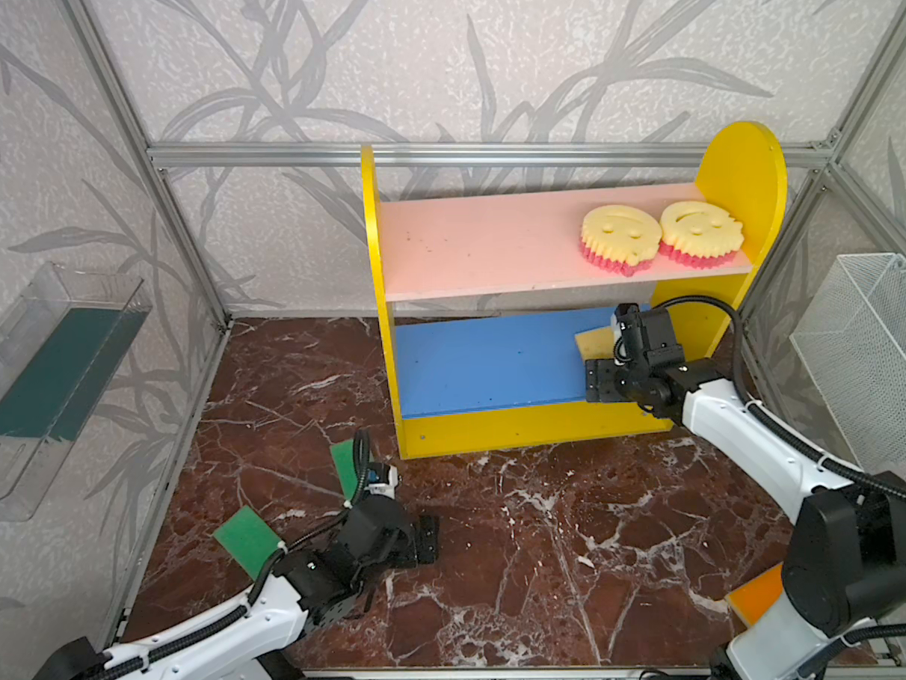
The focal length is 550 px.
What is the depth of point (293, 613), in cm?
55.9
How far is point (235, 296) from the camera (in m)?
1.237
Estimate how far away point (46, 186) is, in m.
0.765
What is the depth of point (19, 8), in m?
0.711
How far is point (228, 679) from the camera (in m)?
0.596
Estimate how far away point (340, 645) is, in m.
0.808
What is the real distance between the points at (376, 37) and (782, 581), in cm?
88.5
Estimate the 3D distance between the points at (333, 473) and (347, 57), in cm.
68.8
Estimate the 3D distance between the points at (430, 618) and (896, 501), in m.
0.618
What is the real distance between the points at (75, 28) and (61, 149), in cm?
17.5
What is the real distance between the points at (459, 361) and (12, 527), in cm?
66.4
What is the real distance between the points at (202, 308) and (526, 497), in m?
0.806
